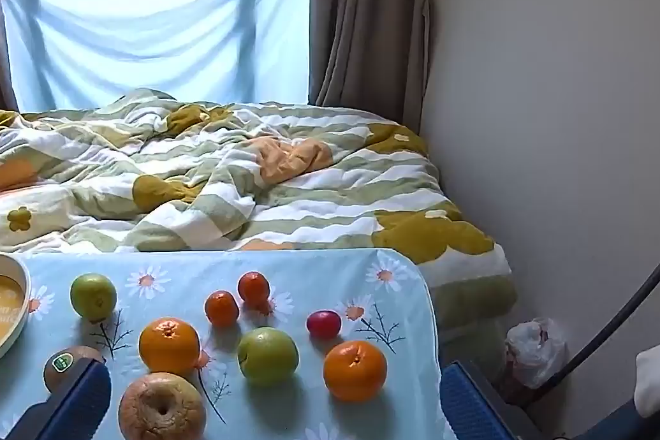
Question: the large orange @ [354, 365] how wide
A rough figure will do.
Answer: Close to 56 millimeters.

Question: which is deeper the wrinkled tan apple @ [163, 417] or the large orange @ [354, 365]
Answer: I think the large orange.

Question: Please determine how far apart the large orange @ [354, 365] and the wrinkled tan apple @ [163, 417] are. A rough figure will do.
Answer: Approximately 165 millimeters.

